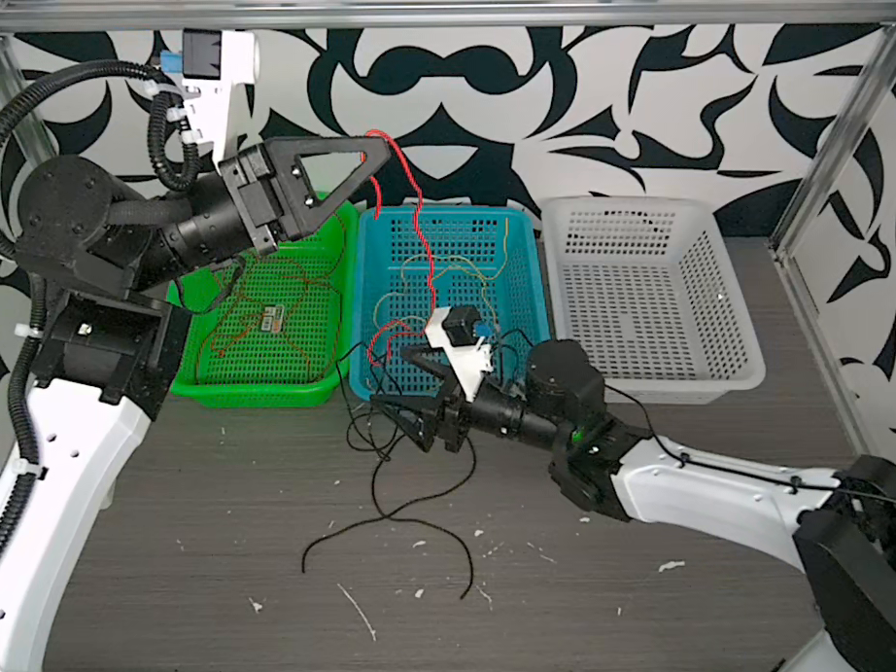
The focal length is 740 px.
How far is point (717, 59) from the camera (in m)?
1.04
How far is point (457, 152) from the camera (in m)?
1.15
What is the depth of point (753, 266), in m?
1.25
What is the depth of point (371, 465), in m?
0.98
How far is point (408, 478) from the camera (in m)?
0.97
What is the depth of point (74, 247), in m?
0.41
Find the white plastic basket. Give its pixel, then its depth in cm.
(649, 298), 116.3 cm
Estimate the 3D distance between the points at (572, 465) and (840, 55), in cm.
76.2
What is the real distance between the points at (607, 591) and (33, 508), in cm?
67.1
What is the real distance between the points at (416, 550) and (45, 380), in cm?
56.0
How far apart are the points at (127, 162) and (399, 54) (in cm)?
46.5
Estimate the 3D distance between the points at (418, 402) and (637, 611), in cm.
39.4
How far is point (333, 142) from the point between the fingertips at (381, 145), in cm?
3.3
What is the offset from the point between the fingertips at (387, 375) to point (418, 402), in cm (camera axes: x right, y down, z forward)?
3.2, 2.0, -6.9
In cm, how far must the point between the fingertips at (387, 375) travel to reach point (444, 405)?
9.3
